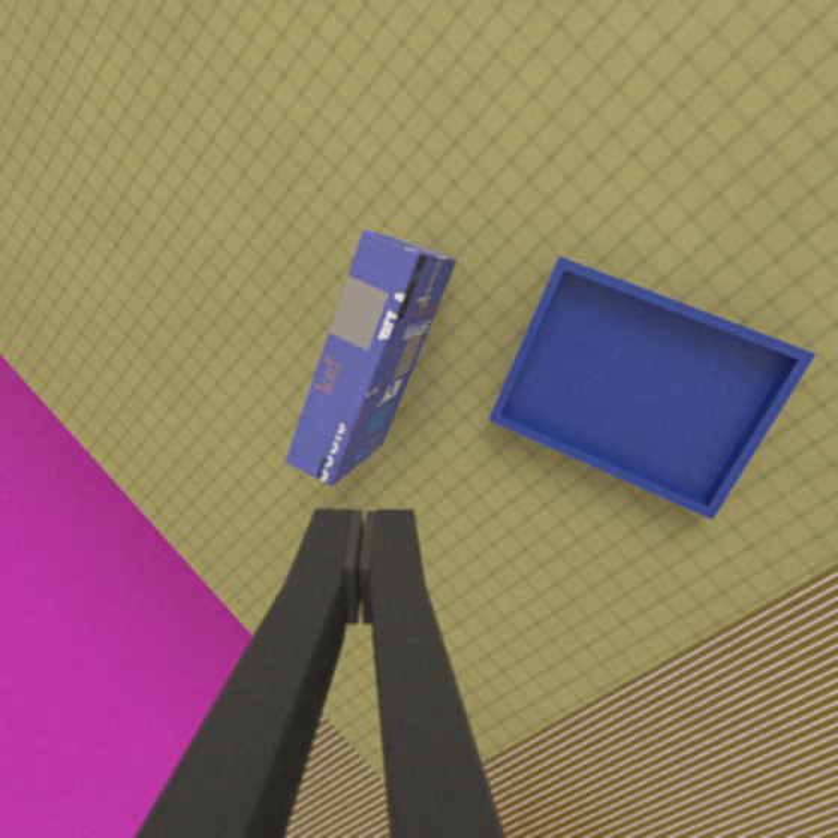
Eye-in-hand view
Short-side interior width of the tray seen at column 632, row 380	6 centimeters
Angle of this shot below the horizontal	69 degrees
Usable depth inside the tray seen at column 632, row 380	1 centimeter
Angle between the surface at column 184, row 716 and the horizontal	90 degrees
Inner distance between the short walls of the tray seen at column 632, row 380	9 centimeters
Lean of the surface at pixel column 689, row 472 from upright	90 degrees
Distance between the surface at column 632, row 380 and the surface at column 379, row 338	10 centimeters
